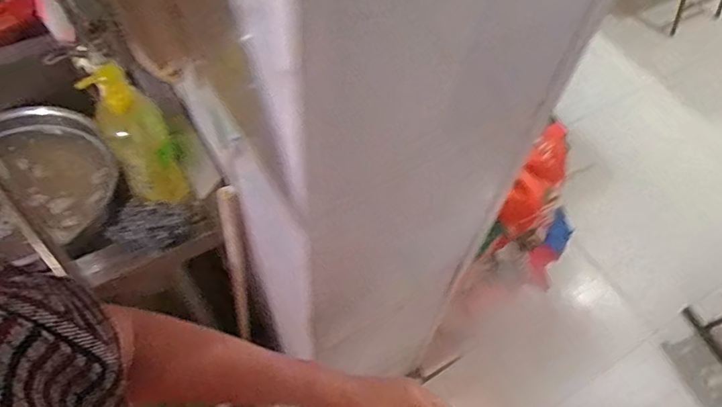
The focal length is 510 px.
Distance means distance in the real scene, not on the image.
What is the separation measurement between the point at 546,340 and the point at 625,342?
0.26 metres

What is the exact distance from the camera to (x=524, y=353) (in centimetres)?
158.0

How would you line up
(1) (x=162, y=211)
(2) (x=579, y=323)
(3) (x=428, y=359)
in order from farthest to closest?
(2) (x=579, y=323) → (3) (x=428, y=359) → (1) (x=162, y=211)

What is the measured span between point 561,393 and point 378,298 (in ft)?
3.32

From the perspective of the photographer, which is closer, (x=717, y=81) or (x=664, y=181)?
(x=664, y=181)

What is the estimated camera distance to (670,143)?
6.463 feet

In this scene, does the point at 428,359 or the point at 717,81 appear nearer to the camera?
the point at 428,359

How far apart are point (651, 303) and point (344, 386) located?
5.223 feet

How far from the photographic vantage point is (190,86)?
604 millimetres

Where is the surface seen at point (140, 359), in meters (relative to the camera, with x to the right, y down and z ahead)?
(-0.202, 0.143, 0.469)

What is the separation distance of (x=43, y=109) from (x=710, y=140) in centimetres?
222.0

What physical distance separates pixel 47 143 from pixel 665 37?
8.351 feet

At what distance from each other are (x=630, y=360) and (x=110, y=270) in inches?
59.66

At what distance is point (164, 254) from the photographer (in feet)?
2.63

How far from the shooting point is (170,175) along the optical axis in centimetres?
77.4

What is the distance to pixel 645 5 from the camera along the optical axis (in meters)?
2.46

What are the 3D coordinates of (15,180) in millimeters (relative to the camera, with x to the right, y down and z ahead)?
(-709, -48, 1051)

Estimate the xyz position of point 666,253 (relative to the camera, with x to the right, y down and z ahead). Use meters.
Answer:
(1.097, 0.179, 1.836)

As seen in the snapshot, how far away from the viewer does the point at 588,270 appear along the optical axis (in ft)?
5.86

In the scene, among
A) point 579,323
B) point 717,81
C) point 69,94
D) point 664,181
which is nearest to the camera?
point 69,94

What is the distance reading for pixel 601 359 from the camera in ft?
5.25

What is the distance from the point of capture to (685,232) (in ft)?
6.10

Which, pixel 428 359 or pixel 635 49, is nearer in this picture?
pixel 428 359
